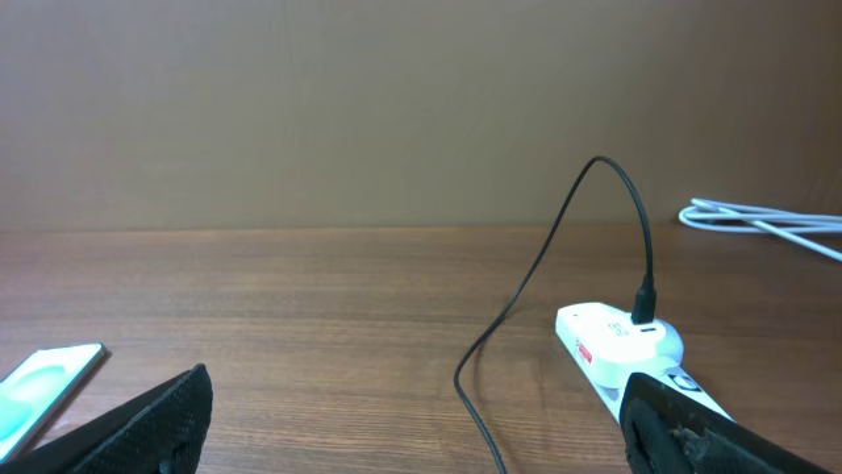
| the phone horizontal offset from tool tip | 32.6 cm left |
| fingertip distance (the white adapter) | 24.6 cm |
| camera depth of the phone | 36.1 cm |
